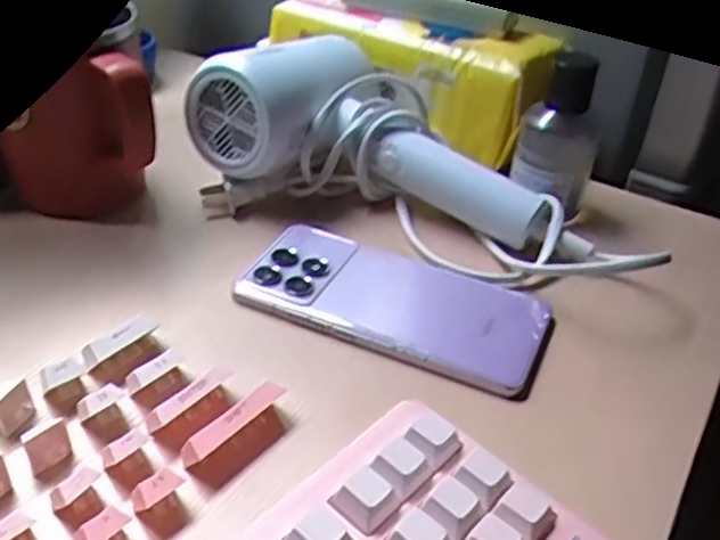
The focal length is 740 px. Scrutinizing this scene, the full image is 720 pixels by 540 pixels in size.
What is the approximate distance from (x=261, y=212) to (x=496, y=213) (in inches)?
5.54

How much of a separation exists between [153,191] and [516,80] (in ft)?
0.764

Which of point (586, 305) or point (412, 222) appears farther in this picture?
point (412, 222)

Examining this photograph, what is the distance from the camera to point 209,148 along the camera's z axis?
0.449m

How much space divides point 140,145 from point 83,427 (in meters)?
0.157

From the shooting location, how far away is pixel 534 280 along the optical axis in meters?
0.398

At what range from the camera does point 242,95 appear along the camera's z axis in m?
0.421

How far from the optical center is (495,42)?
0.471 m

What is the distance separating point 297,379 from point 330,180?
0.156 metres

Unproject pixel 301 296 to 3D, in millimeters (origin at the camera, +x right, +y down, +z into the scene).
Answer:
(-30, 14, 380)

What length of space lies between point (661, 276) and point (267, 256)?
0.221 meters

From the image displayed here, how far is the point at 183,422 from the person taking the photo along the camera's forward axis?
31.8 cm

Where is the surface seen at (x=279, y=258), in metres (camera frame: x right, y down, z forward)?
(-0.043, -0.006, 0.403)

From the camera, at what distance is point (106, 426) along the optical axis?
0.318 metres

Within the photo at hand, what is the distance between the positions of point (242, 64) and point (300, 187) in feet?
0.267

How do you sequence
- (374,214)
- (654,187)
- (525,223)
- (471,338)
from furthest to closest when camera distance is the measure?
(654,187) → (374,214) → (525,223) → (471,338)

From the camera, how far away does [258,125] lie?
0.422m

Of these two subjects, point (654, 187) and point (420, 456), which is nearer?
point (420, 456)

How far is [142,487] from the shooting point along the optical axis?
0.277m

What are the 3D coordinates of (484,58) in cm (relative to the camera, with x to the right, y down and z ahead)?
(7.7, -13.0, 45.7)

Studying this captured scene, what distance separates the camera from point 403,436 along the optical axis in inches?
10.85

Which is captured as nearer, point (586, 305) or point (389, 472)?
point (389, 472)

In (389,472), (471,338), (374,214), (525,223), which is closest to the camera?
(389,472)
